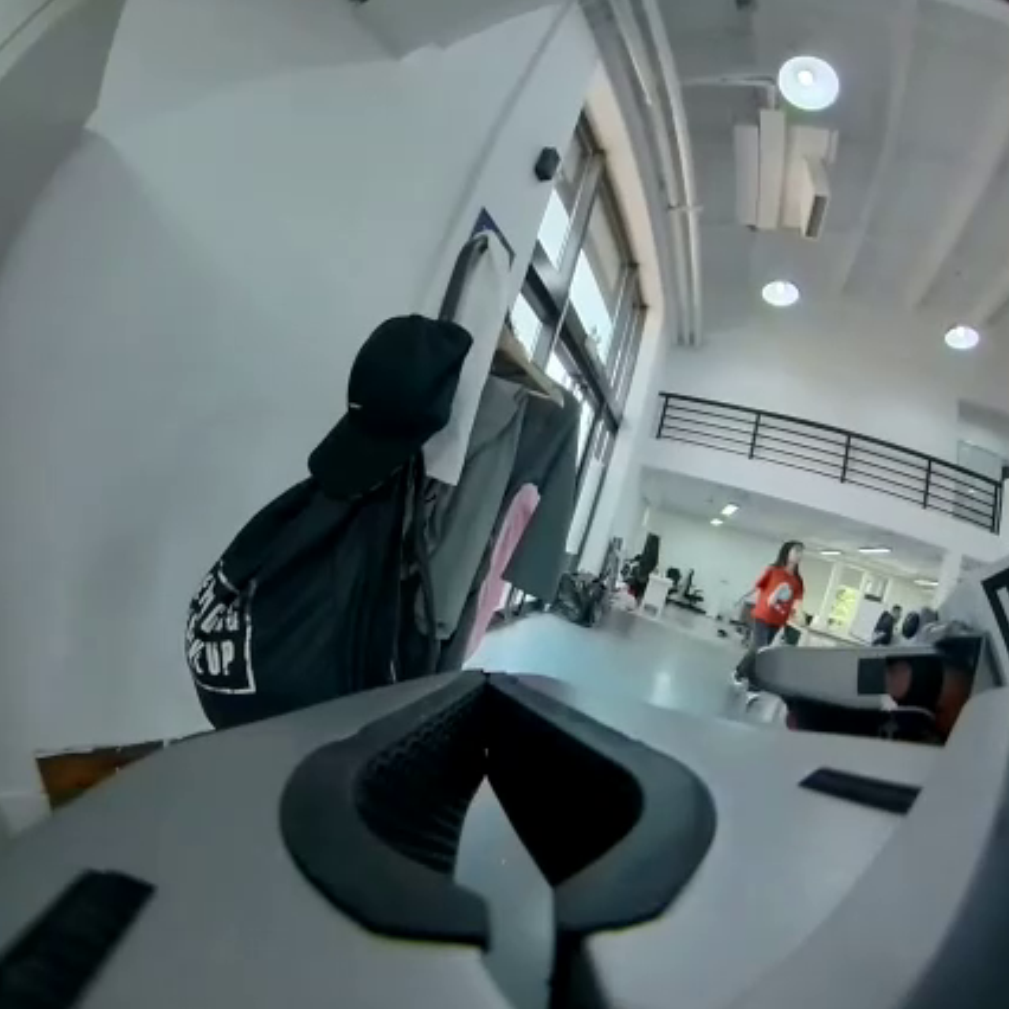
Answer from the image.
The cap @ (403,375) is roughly 5 inches across.
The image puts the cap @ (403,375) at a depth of 15 inches.
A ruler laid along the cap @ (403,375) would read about 9 inches.
